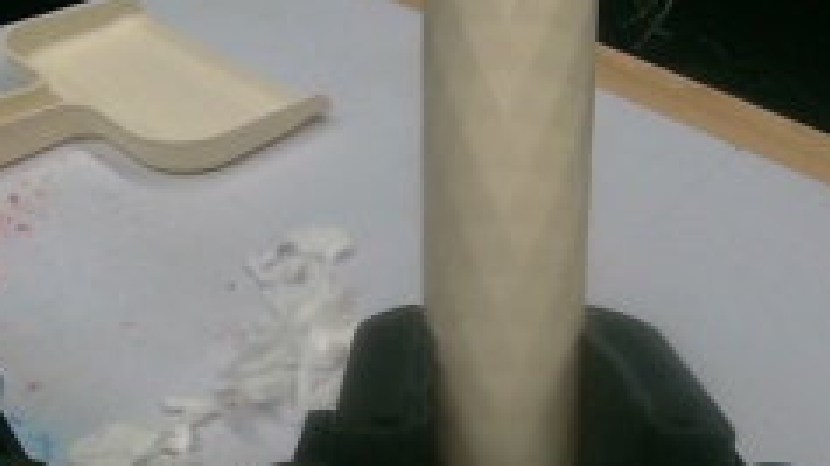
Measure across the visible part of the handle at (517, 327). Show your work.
True size ~ 1.9 cm
Edge pixels: (429, 327), (583, 327)
Size in the image = 583 - 429 = 154 px
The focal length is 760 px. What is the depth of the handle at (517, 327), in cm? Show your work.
Depth = focal length * true size / size in the image = 760 * 1.9 / 154 = 9.4 cm
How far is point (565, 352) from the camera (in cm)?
9.5
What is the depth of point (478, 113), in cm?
8.9
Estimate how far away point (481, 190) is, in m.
0.090
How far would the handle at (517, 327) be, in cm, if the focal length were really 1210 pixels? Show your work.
Depth = focal length * true size / size in the image = 1210 * 1.9 / 154 = 14.9 cm
